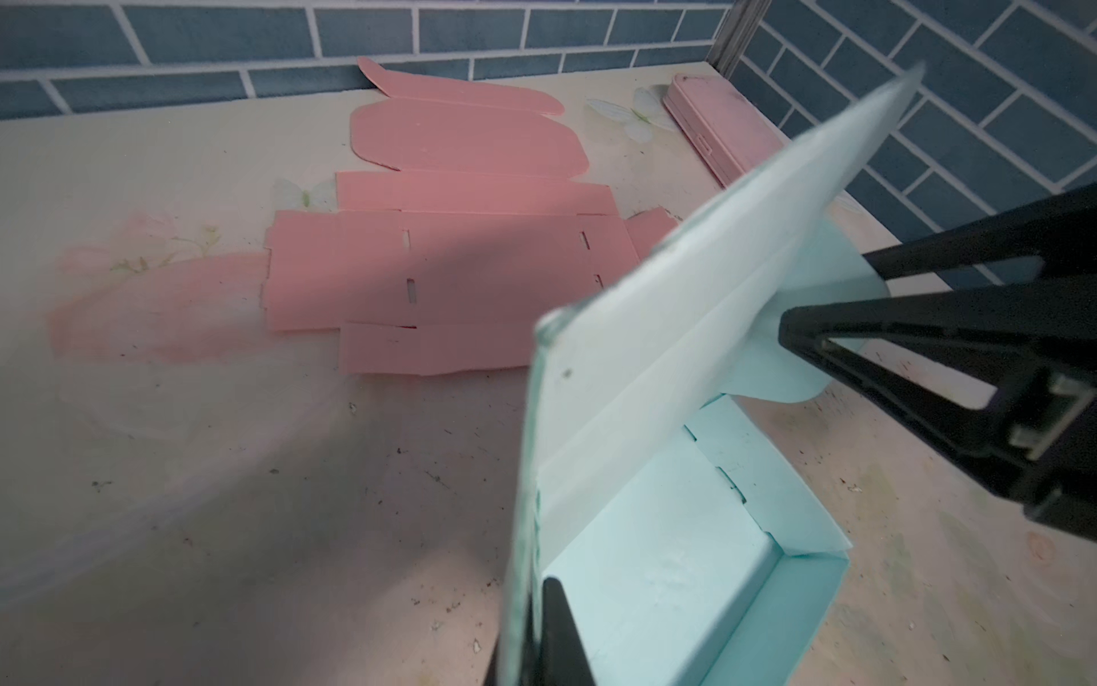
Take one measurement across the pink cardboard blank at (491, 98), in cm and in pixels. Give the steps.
Physical span: about 19.6 cm
Edge pixels: (365, 75), (563, 112)
Apparent span = sqrt((563 - 365)^2 + (112 - 75)^2) = 201 px
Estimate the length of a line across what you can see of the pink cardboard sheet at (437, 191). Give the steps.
Physical span: about 23.9 cm
Edge pixels: (337, 189), (612, 196)
Apparent span = sqrt((612 - 337)^2 + (196 - 189)^2) = 275 px
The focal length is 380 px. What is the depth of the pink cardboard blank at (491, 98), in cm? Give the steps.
Depth = focal length * physical span / apparent span = 380 * 19.6 / 201 = 37.1 cm
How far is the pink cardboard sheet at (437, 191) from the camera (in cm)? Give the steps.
Depth = focal length * physical span / apparent span = 380 * 23.9 / 275 = 33.0 cm
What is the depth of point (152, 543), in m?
0.177
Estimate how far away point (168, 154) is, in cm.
27.7
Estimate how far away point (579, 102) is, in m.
0.434
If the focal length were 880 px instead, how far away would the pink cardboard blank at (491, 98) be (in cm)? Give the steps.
Depth = focal length * physical span / apparent span = 880 * 19.6 / 201 = 85.8 cm
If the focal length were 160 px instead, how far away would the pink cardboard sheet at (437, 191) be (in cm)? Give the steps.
Depth = focal length * physical span / apparent span = 160 * 23.9 / 275 = 13.9 cm
